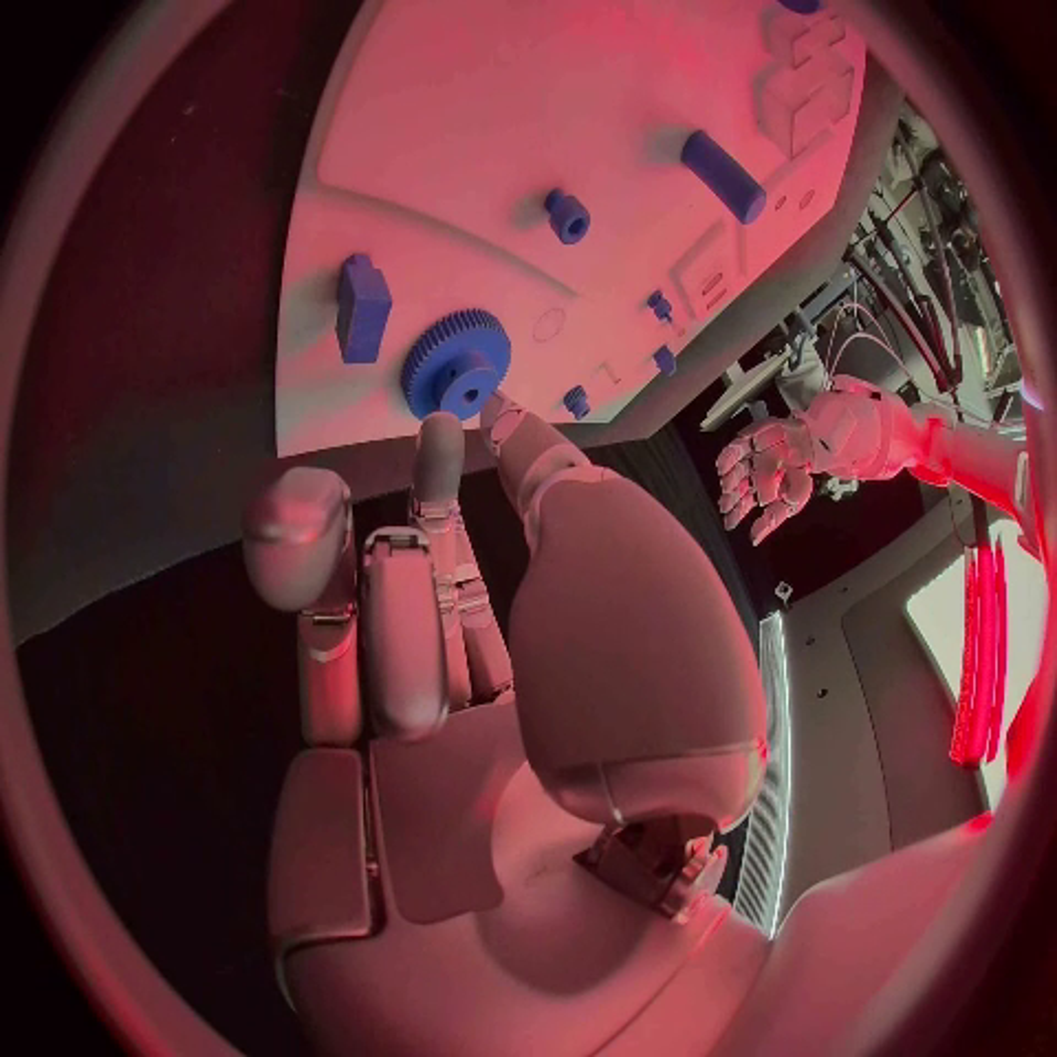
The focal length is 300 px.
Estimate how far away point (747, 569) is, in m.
2.246
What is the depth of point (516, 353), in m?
0.183
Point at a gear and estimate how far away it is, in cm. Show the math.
Location: (456, 364)
Opposite edges: (412, 411), (499, 324)
Size in the image = √((499 − 412)² + (411 − 324)²) = 123 px
Physical size ≈ 5.8 cm
Depth = focal length × physical size ÷ size in the image = 300 × 5.8 ÷ 123 = 14.1 cm
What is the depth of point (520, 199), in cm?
8.1
